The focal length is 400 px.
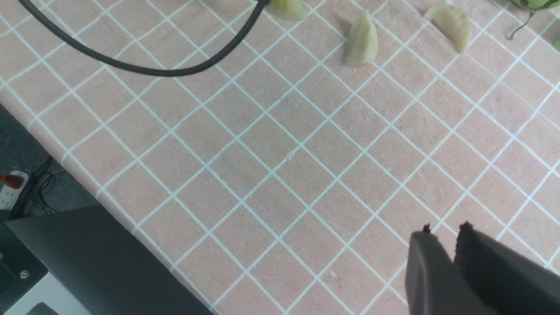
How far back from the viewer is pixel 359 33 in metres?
0.408

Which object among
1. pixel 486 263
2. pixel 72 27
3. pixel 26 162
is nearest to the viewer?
pixel 486 263

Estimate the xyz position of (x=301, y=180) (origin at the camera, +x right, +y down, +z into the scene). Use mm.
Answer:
(13, 15, 380)

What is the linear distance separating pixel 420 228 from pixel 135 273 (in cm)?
47.2

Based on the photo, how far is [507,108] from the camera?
416mm

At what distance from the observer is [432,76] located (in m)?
0.421

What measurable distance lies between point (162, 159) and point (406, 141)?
240 millimetres

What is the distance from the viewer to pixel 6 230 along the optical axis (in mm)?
354

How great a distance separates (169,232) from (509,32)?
41.9 cm

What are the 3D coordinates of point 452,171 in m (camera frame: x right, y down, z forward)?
(0.161, 0.006, 0.393)

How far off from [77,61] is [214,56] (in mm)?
136

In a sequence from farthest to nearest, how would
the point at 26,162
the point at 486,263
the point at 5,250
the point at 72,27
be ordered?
the point at 26,162 → the point at 72,27 → the point at 5,250 → the point at 486,263

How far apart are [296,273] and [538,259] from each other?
0.228 metres

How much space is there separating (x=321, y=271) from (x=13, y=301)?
0.865 feet

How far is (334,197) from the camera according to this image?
377 mm

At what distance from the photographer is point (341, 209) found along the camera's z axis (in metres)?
0.374

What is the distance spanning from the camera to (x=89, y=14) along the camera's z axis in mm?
417

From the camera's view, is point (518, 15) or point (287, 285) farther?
point (518, 15)

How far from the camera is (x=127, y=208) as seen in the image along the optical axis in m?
0.362

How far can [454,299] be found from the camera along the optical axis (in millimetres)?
81

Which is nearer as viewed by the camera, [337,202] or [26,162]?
[337,202]

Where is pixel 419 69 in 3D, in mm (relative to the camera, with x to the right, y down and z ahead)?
(139, -101, 422)
